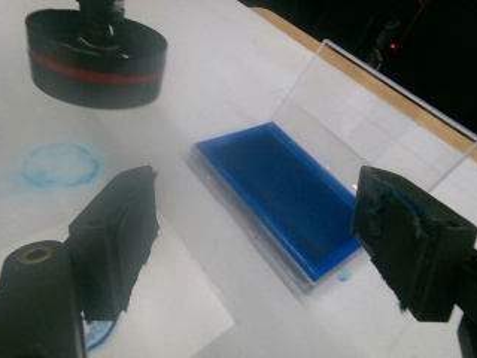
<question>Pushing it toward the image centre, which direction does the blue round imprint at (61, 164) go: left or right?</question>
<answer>Right.</answer>
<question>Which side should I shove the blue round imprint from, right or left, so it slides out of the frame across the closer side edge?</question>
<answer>Right.</answer>
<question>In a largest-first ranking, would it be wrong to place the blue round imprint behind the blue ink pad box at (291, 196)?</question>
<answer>No.</answer>
